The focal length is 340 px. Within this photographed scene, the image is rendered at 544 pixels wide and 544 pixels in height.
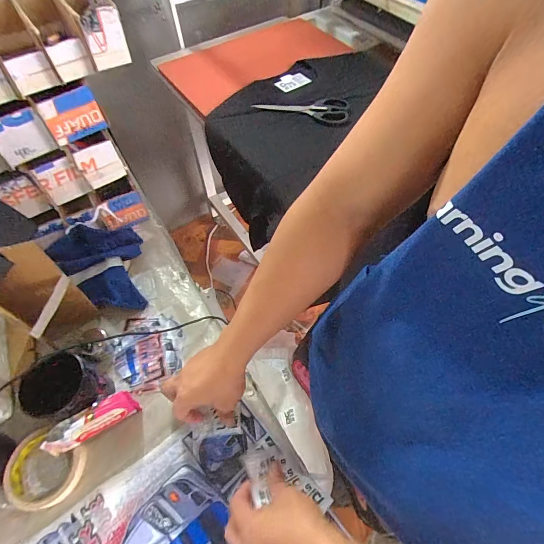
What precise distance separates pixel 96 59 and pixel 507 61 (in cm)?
57.6

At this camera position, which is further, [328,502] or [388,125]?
[328,502]

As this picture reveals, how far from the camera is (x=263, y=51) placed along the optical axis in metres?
0.91

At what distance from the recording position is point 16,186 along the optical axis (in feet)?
1.78

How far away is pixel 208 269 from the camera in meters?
1.57

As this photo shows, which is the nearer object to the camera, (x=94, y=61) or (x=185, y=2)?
(x=94, y=61)

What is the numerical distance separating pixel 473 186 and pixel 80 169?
61.5cm

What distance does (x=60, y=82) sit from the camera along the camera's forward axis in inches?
20.30

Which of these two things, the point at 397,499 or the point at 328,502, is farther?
the point at 328,502

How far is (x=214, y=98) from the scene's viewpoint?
0.97 metres

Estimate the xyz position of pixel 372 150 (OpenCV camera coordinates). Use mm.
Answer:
(77, -93, 259)

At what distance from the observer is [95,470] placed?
0.45 metres

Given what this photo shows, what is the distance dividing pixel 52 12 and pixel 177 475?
2.485 ft

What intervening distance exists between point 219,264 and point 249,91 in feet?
3.21

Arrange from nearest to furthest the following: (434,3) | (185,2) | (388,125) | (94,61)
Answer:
(434,3), (388,125), (94,61), (185,2)

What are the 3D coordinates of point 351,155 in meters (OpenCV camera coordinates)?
(0.065, -0.096, 0.276)

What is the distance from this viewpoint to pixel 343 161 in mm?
284

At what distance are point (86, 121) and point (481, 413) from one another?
66.2 cm

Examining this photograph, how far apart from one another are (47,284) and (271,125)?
18.28 inches

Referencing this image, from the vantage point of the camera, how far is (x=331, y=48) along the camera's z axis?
1026 mm

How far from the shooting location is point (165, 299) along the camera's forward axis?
584mm

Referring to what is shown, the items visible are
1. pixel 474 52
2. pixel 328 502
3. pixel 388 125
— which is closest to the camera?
pixel 474 52

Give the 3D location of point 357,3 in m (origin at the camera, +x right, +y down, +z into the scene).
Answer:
(0.234, -0.739, 0.926)
